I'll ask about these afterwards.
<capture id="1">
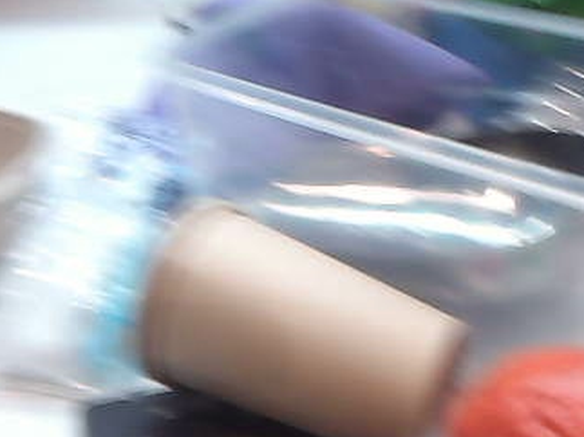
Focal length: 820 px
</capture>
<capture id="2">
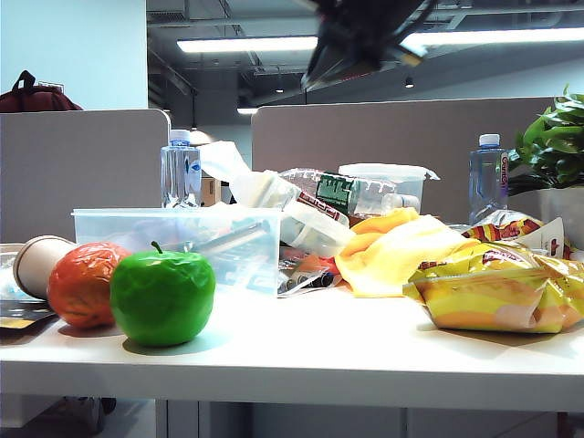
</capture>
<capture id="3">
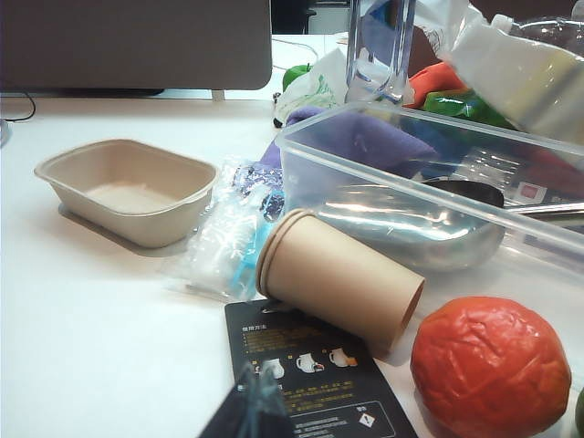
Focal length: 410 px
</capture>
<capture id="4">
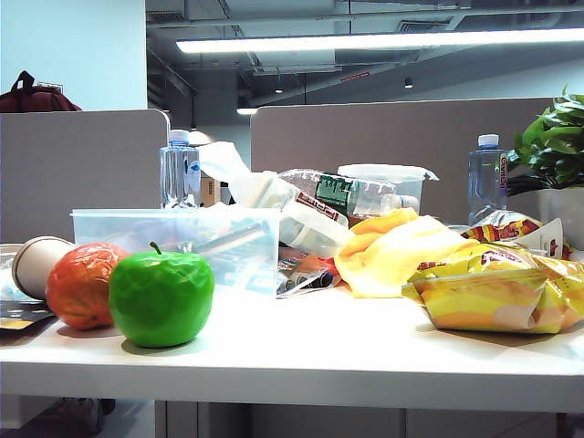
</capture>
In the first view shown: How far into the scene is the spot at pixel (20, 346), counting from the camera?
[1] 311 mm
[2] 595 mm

1

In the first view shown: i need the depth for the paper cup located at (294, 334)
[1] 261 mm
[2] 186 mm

1

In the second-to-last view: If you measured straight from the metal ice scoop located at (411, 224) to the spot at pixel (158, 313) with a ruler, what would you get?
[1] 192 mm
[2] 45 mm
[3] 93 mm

1

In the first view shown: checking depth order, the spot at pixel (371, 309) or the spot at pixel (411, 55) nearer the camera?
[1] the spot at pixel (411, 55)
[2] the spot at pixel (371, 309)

2

